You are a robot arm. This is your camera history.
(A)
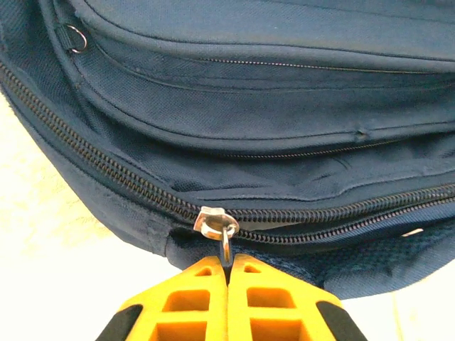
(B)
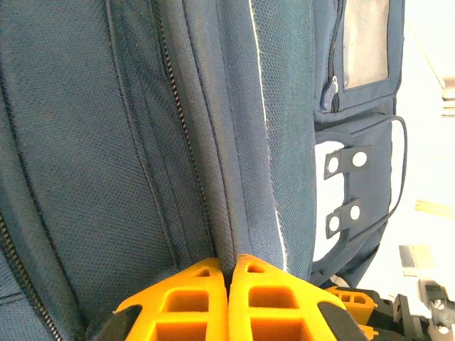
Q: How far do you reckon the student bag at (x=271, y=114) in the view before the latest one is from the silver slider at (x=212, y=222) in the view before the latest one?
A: 63 mm
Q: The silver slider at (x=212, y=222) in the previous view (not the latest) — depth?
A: 93 mm
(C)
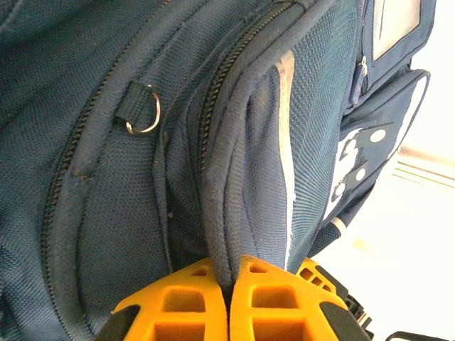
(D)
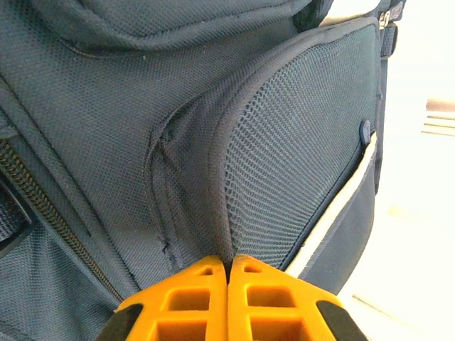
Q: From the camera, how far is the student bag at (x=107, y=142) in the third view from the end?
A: 82 mm
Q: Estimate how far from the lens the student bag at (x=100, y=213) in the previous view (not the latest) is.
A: 81 mm
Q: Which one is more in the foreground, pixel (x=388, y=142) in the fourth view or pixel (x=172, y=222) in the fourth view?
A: pixel (x=172, y=222) in the fourth view
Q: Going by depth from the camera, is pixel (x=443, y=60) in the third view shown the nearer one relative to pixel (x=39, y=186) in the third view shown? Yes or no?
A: no
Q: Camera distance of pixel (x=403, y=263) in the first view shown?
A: 110 mm
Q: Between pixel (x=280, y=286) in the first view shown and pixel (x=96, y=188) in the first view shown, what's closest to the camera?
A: pixel (x=280, y=286) in the first view shown
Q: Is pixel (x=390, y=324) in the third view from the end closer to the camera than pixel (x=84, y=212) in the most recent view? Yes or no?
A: no
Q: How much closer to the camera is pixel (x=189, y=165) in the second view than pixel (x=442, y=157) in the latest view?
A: 568 mm
